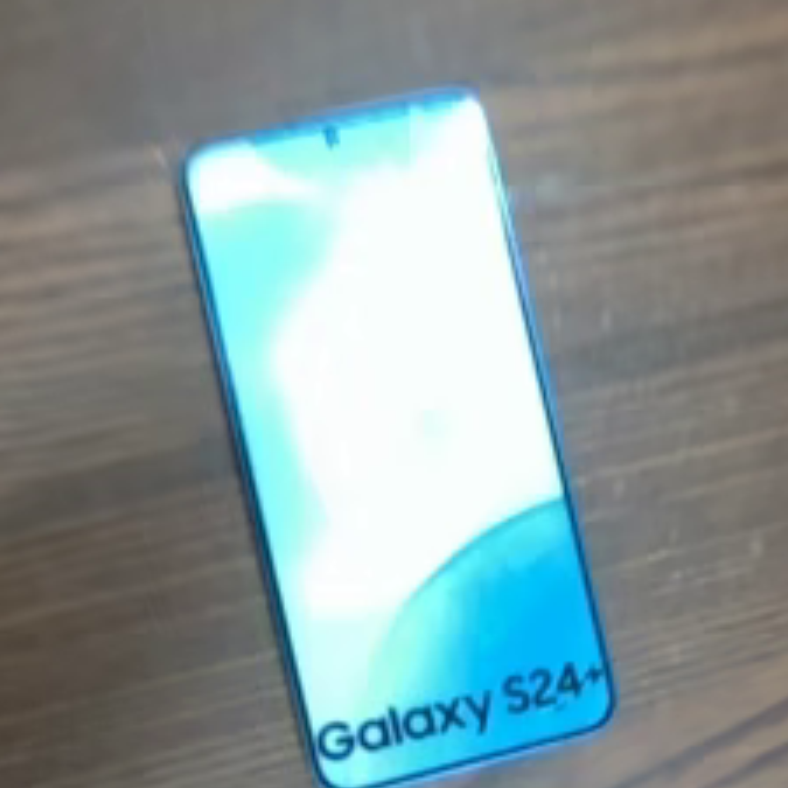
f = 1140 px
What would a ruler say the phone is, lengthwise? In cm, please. around 15.8 cm
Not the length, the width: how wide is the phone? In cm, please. around 7.6 cm
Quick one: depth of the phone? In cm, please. around 27.5 cm
